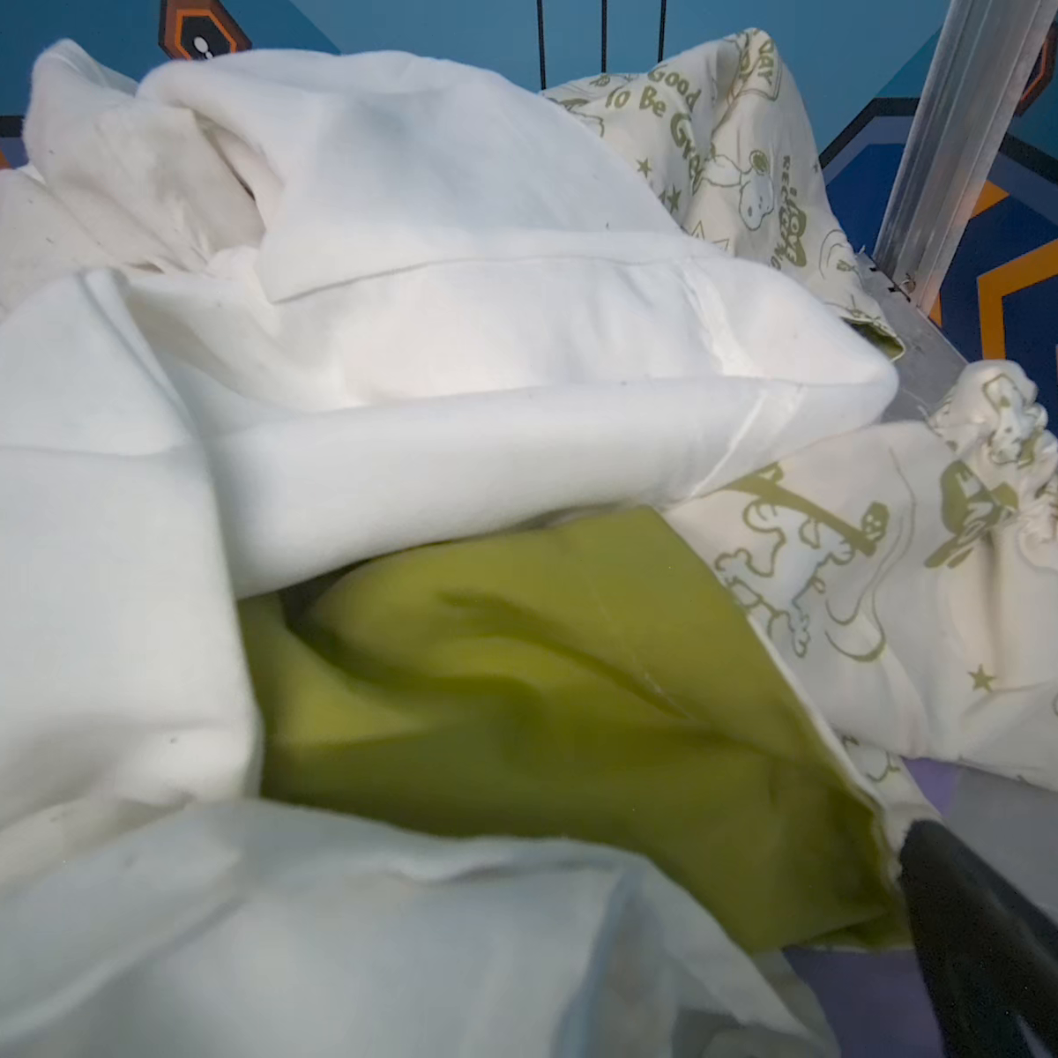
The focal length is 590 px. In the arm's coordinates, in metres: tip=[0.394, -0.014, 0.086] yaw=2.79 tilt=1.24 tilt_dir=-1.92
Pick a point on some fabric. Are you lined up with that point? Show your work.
Fabric: at (494, 677)
Spot straight below the gripper: (598, 957)
Gap right in the image ≈ -0.018 m
Gap up in the image ≈ 0.021 m
Image right, in the arm's axes = (cos(yaw), sin(yaw)) = (cos(2.79), sin(2.79)) = (-0.939, 0.344)
Image up, in the arm's axes = (-sin(yaw), cos(yaw)) = (-0.344, -0.939)
Move = gap right × image right + gap up × image up = -0.018 × (-0.939, 0.344) + 0.021 × (-0.344, -0.939) = (0.010, -0.026) m
New position = tip + move = (0.394, -0.014) + (0.010, -0.026) = (0.404, -0.040) m
Distance to move = √(0.010² + (-0.026)²) = 0.028 m
Lined up (within 0.02 m)? 0.028 ≥ 0.02, so no
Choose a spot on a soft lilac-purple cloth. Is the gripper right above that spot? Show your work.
Soft lilac-purple cloth: at (869, 989)
Spot straight below the gripper: (598, 957)
Gap right in the image ≈ 0.064 m
Gap up in the image ≈ -0.007 m
Image right, in the arm's axes = (cos(yaw), sin(yaw)) = (cos(2.79), sin(2.79)) = (-0.939, 0.344)
Image up, in the arm's axes = (-sin(yaw), cos(yaw)) = (-0.344, -0.939)
Move = gap right × image right + gap up × image up = 0.064 × (-0.939, 0.344) + (-0.007) × (-0.344, -0.939) = (-0.058, 0.029) m
New position = tip + move = (0.394, -0.014) + (-0.058, 0.029) = (0.336, 0.015) m
Distance to move = √((-0.058)² + 0.029²) = 0.065 m
Lined up (within 0.02 m)? 0.065 ≥ 0.02, so no
